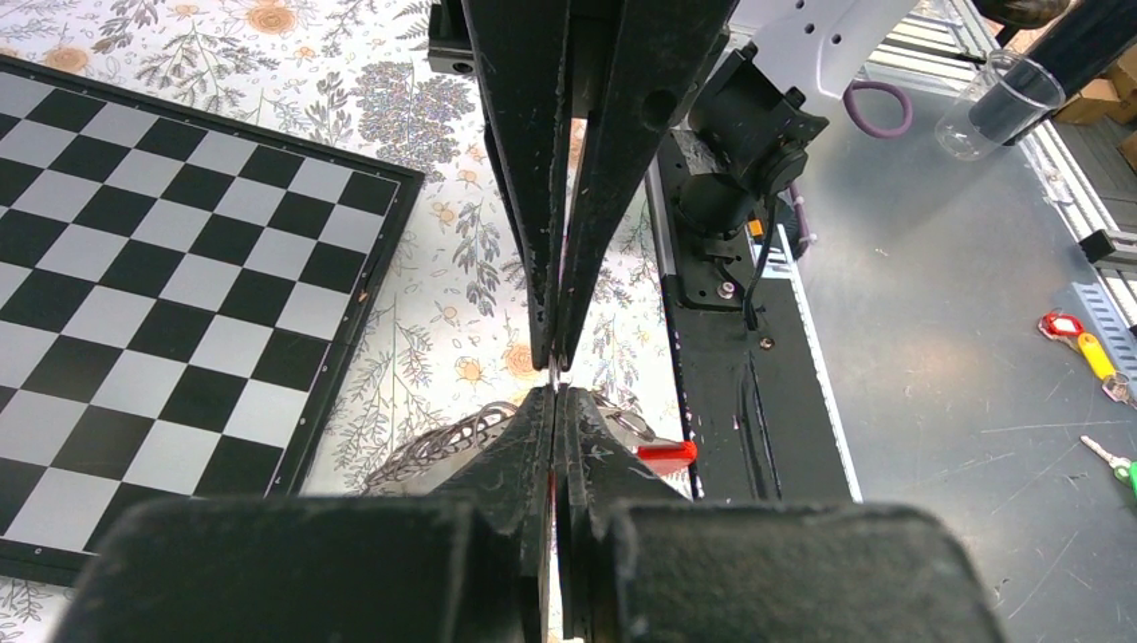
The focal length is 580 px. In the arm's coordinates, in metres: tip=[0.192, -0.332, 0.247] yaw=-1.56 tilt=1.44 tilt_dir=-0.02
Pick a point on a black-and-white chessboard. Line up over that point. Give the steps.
Black-and-white chessboard: pixel (199, 231)
Spot straight below the gripper: (487, 558)
Error right in the picture ~ -0.209 m
Error up in the picture ~ 0.191 m
Picture right, in the arm's axes = (cos(yaw), sin(yaw)) = (cos(-1.56), sin(-1.56)) = (0.011, -1.000)
Picture up, in the arm's axes = (-sin(yaw), cos(yaw)) = (1.000, 0.011)
Move = error right * picture right + error up * picture up = -0.209 * (0.011, -1.000) + 0.191 * (1.000, 0.011) = (0.189, 0.211) m
Target = tip + move = (0.192, -0.332) + (0.189, 0.211) = (0.381, -0.121) m
Length of the move = sqrt(0.189**2 + 0.211**2) = 0.283 m
Lined up before the move (within 0.02 m)? 0.283 >= 0.02, so no
